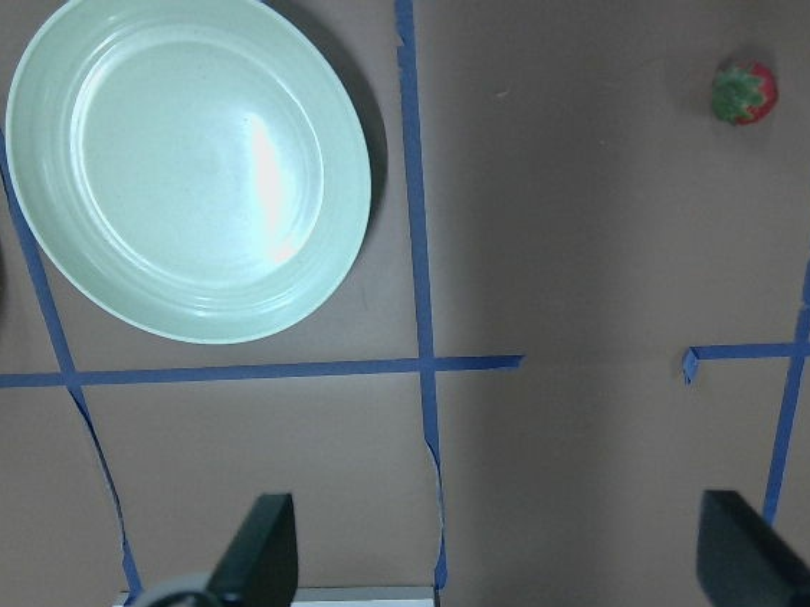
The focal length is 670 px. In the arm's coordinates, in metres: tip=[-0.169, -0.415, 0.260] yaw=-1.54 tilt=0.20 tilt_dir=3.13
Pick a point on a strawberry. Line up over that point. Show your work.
Strawberry: at (744, 89)
Going straight down, the gripper lands at: (478, 232)
Error right in the image: about 0.134 m
Error up in the image: about 0.079 m
Image right, in the arm's axes = (cos(yaw), sin(yaw)) = (cos(-1.54), sin(-1.54)) = (0.031, -1.000)
Image up, in the arm's axes = (-sin(yaw), cos(yaw)) = (1.000, 0.031)
Move = error right * image right + error up * image up = 0.134 * (0.031, -1.000) + 0.079 * (1.000, 0.031) = (0.083, -0.132) m
Target = tip + move = (-0.169, -0.415) + (0.083, -0.132) = (-0.086, -0.547) m
Length of the move = sqrt(0.083^2 + (-0.132)^2) = 0.156 m
Lined up before the move (within 0.02 m)? 0.156 >= 0.02, so no
